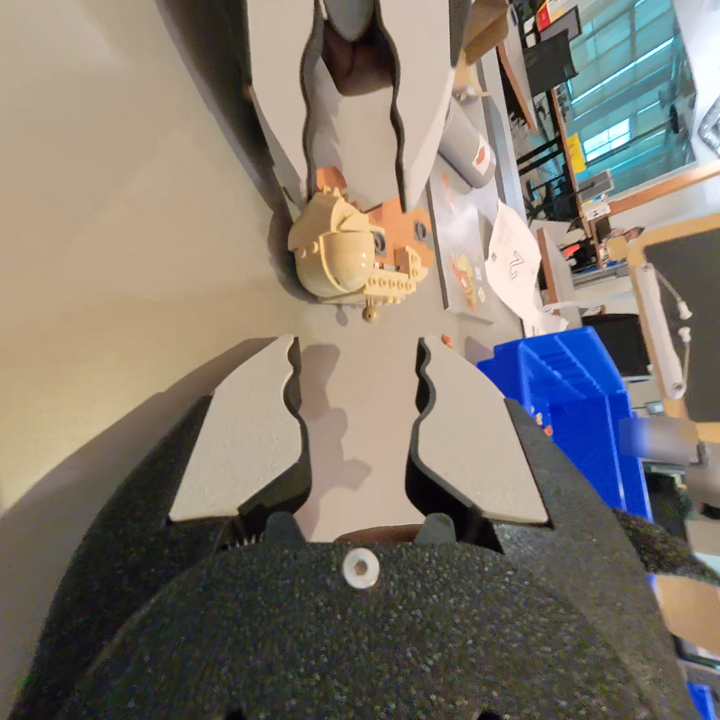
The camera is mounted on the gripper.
> Does the point at (283,350) sit beyond the 9.1 inches mark from the camera? (Y/N)
N
> Can you tell me which is farther away, the point at (716,130) or the point at (81,314)?
The point at (716,130)
> Less than 15 inches from the camera: is that where the point at (237,127) is? (Y/N)
Y
> Need depth of the point at (143,365) from the camera. In inches, please.
4.3 inches
